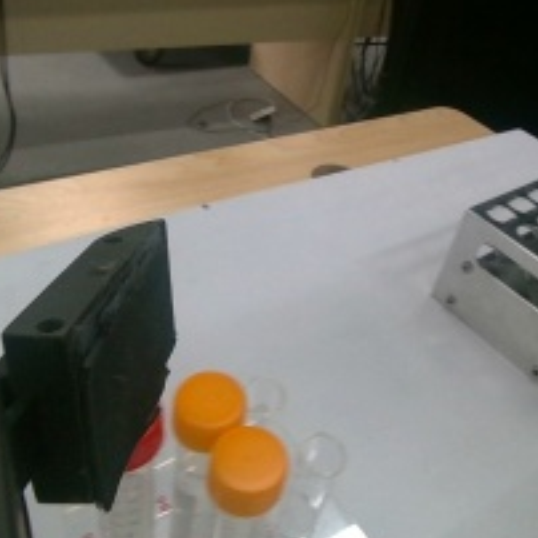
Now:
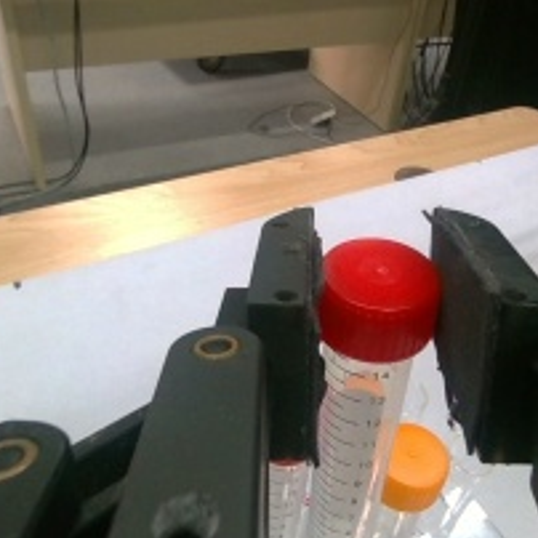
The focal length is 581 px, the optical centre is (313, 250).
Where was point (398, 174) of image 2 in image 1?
[315, 171]
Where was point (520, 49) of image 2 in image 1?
[453, 50]
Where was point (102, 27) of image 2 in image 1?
[27, 15]
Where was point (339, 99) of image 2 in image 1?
[280, 96]
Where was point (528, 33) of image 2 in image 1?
[461, 35]
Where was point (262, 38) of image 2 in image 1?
[199, 32]
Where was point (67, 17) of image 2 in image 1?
out of view
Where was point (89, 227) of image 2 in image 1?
out of view
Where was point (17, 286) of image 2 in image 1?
out of view
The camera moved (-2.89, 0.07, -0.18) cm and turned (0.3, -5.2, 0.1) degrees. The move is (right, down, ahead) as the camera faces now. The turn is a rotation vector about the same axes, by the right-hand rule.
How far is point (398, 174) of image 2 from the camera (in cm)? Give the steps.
Match in image 1: (315, 171)
Lens distortion: small
With the camera's turn undone = (315, 171) rotated by (-0.3, 5.2, -0.1) degrees = (368, 174)
Disparity in x = 368 - 398 = -30 px
Pixels from centre = 368 - 313 = 55 px
Depth = (focal length * move right - pixels from centre * move ahead) / disparity = (581 * (-2.89) - 55 * (-0.18)) / (-30) = (-1679.09 - (-9.9)) / (-30) = -1669.19 / (-30) = 55.6 cm
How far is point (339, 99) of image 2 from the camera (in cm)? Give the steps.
Match in image 1: (280, 96)
Lens distortion: small
With the camera's turn undone = (280, 96) rotated by (-0.3, 5.2, -0.1) degrees = (333, 99)
Disparity in x = 333 - 339 = -6 px, too small to triangulate
Estimated depth ≈ 227.9 cm
